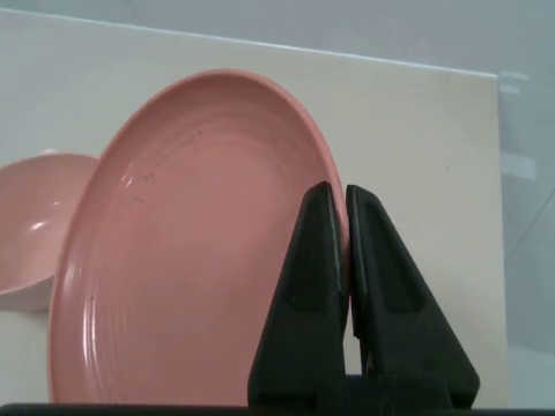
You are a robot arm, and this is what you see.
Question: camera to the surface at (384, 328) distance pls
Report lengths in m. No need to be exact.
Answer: I'd say 0.08 m.

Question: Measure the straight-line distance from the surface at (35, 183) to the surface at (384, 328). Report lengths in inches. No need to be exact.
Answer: I'd say 15 in.

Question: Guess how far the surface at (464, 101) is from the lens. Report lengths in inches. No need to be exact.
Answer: It's roughly 21 in from the lens.

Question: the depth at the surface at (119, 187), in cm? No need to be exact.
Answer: Around 20 cm.

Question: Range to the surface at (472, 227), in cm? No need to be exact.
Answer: The depth is 39 cm.

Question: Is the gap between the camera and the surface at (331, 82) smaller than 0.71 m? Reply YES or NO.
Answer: YES

